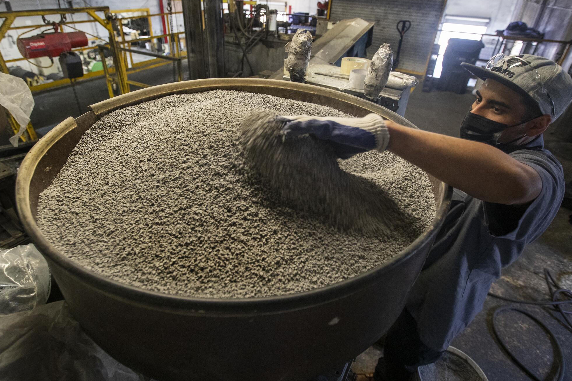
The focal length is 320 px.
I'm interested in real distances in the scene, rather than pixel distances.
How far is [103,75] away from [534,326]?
6.64m

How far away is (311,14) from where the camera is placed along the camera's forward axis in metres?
7.86

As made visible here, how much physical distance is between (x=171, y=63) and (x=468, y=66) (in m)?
6.48

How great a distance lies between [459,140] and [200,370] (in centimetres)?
81

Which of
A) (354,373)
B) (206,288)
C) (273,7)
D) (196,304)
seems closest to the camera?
(196,304)

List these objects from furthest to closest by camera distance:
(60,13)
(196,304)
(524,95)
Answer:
(60,13) → (524,95) → (196,304)

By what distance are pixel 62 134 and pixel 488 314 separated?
101 inches

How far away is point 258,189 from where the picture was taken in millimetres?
839

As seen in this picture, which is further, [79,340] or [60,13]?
[60,13]

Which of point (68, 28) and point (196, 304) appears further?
point (68, 28)

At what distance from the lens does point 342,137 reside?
0.83 meters

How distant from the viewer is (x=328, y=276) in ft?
2.29

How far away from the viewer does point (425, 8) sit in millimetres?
5587

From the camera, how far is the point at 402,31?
18.9 feet

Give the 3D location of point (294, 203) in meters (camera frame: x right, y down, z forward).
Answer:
(0.02, 0.04, 0.83)

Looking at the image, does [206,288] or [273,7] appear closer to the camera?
[206,288]

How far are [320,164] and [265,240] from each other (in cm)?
29

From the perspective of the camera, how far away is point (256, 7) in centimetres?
454

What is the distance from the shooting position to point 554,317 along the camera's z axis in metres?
2.11

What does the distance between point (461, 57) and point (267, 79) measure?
5354 millimetres

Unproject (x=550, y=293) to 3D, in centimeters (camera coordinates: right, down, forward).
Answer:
(188, 74, 224)

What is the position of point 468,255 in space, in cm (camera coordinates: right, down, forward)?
(67, 24, 117)

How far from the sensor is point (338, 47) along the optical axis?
3379 millimetres
